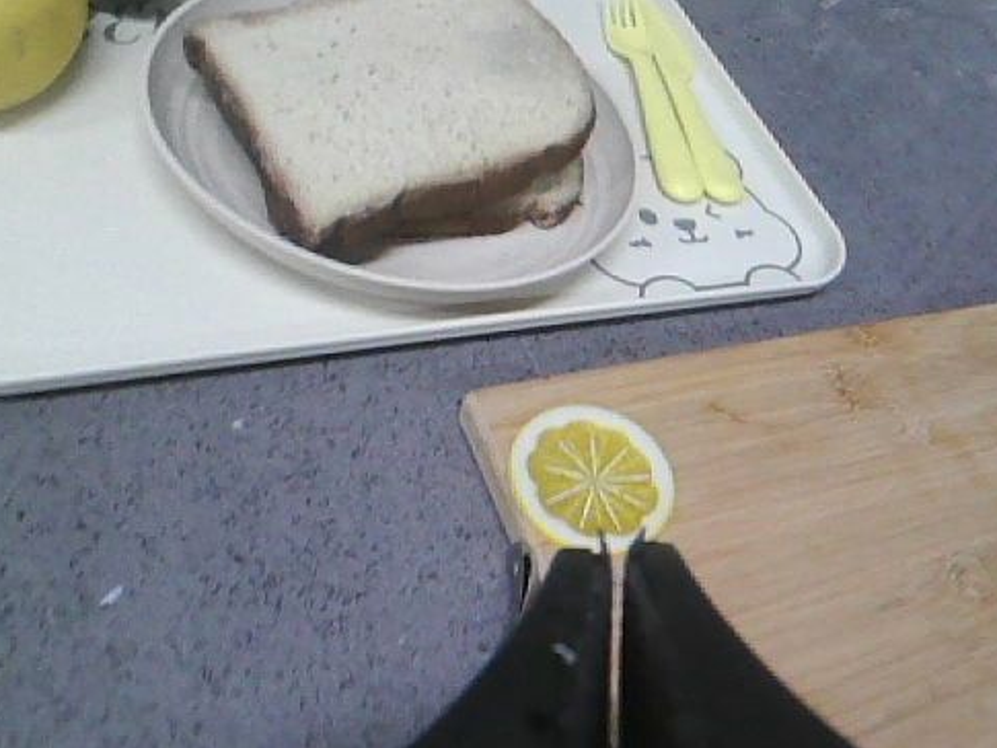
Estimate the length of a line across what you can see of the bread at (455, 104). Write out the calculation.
True size ~ 13.7 cm
Edge pixels: (240, 141), (589, 82)
Size in the image = sqrt((589 - 240)**2 + (141 - 82)**2) = 354 px
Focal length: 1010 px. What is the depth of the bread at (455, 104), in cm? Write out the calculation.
Distance from the camera = focal length * true size / size in the image = 1010 * 13.7 / 354 = 39.1 cm
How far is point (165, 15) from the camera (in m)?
0.446
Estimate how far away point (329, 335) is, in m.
0.349
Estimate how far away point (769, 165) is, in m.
0.511
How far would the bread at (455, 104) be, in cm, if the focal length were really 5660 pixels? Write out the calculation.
Distance from the camera = focal length * true size / size in the image = 5660 * 13.7 / 354 = 219.0 cm
